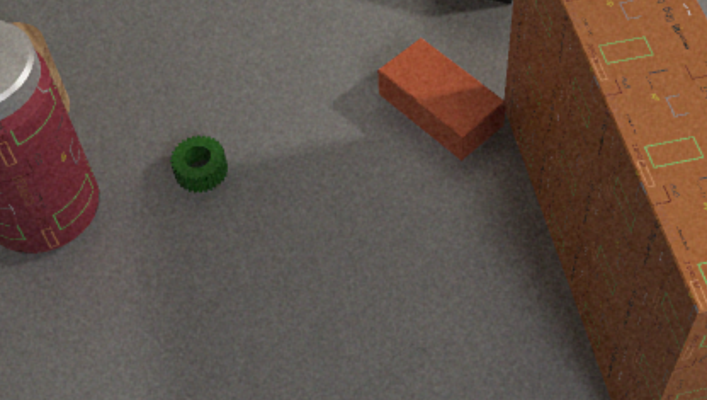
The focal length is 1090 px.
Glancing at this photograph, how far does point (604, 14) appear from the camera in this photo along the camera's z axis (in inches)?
18.77

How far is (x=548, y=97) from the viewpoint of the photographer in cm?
53.9

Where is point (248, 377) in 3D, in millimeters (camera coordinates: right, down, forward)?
(-52, 88, 560)

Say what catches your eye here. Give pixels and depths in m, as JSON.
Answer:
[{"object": "gear", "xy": [196, 154], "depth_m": 0.628}, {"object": "box", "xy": [441, 97], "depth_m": 0.619}]

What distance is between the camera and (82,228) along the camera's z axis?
603 mm

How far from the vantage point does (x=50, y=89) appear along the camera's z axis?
1.742 feet

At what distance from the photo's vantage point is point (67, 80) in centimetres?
67.2

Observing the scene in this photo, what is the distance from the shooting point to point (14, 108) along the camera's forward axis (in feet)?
1.678

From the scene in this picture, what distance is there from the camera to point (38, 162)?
1.780ft

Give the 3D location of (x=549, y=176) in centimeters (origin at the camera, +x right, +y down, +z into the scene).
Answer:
(10.3, -1.2, 56.9)

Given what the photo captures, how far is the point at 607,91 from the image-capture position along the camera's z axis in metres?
0.453
